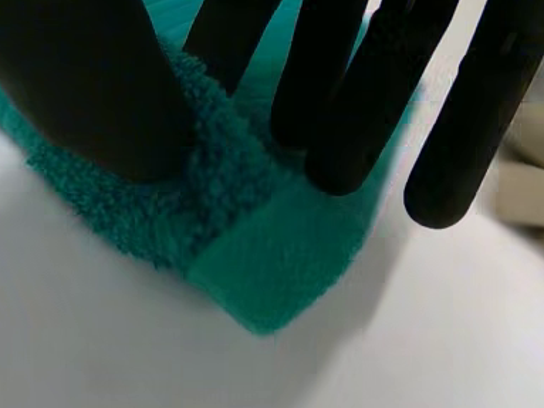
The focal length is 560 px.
Taking depth into account, what's the distance between the spot at pixel (50, 390) and the spot at pixel (331, 329)? Roughly is fine.
Best guess: 7 cm.
Camera distance of the spot at pixel (0, 363)? Roughly is fine.
About 10 cm.
What distance is the spot at pixel (34, 303) from the camera at? Roughly is fine.
11 cm.
Along the optical axis, what's the offset from the spot at pixel (50, 390) to the spot at pixel (331, 329)? Roughly is fine.
I'd say 4 cm.
